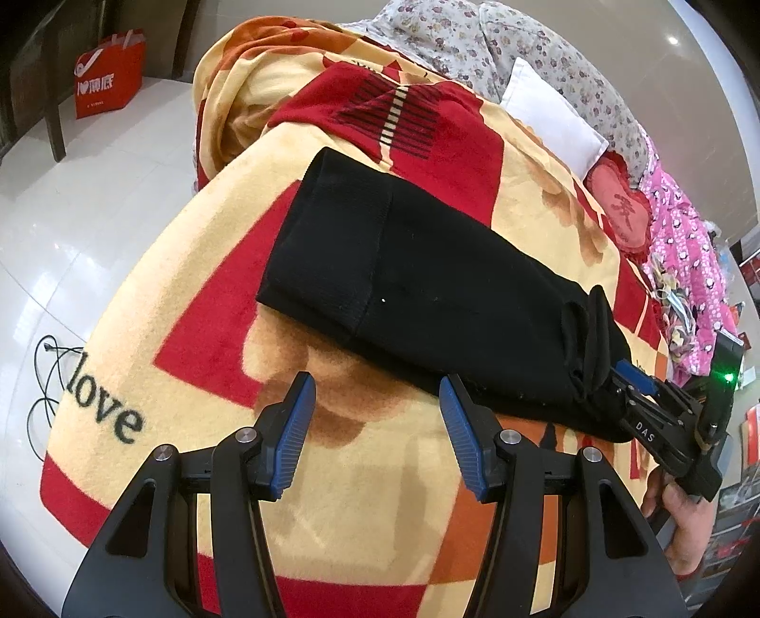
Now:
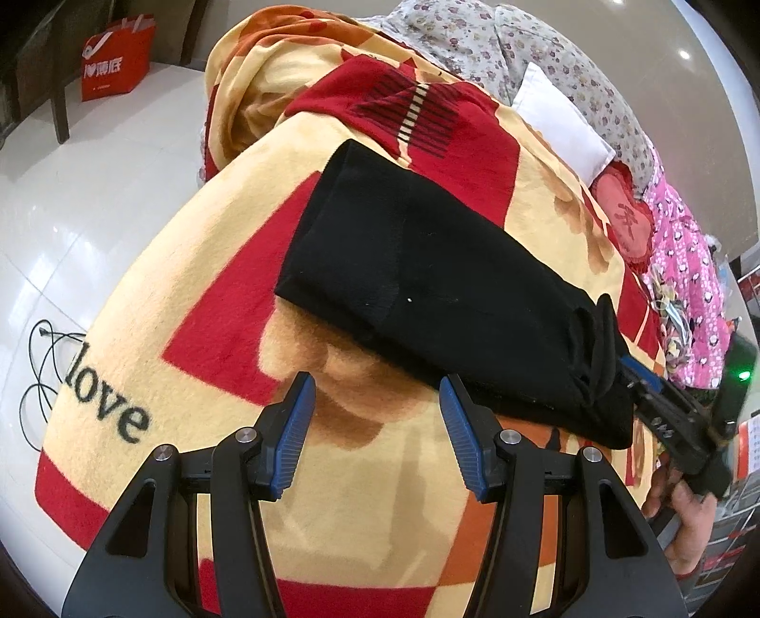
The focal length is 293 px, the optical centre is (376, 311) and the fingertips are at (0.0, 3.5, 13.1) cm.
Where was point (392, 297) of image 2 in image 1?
[366, 300]
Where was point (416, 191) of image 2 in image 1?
[396, 194]
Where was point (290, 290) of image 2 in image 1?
[270, 296]
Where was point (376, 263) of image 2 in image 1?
[352, 267]
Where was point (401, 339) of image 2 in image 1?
[376, 339]
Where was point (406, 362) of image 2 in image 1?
[387, 362]
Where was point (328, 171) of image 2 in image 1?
[307, 179]
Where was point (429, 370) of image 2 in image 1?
[409, 369]
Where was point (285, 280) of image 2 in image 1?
[265, 287]
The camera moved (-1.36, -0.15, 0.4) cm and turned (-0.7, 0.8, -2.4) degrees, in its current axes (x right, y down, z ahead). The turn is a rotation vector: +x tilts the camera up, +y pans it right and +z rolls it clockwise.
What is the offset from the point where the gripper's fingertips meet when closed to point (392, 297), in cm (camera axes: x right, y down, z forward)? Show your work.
Same point in image 1: (366, 300)
Lens distortion: small
Without the rotation = (366, 300) rotated by (0.7, -0.8, 2.4) degrees = (362, 296)
Parallax in x = 362 - 392 = -30 px
Pixels from centre = 362 - 376 = -14 px
Depth = (focal length × move right - pixels from centre × move ahead) / parallax = (293 × (-1.36) - (-14) × 0.4) / (-30) = (-398.48 - (-5.6)) / (-30) = -392.88 / (-30) = 13.1 cm
Right of the camera = (x - centre x) × depth / focal length = (392 - 376) × 13.1 / 293 = 0.7 cm
Down from the camera = (y - centre y) × depth / focal length = (297 - 311) × 13.1 / 293 = -0.6 cm
Offset = (right, down, depth) - fingertips = (0.7, -0.6, 13.1) - (0.0, 3.5, 13.1) = (0.7, -4.1, 0.0) cm
Would closing now pinch that exact spot? no
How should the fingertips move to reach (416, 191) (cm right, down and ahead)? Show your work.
Same point in image 1: (396, 194)
Lens distortion: too large to triangulate
Depth by eye ≈ 18.3 cm
Right of the camera ≈ 2.7 cm
Down from the camera ≈ -8.0 cm
Offset = (right, down, depth) - fingertips = (2.7, -8.0, 18.3) - (0.0, 3.5, 13.1) = (2.7, -11.5, 5.2) cm
Would closing now pinch that exact spot? no
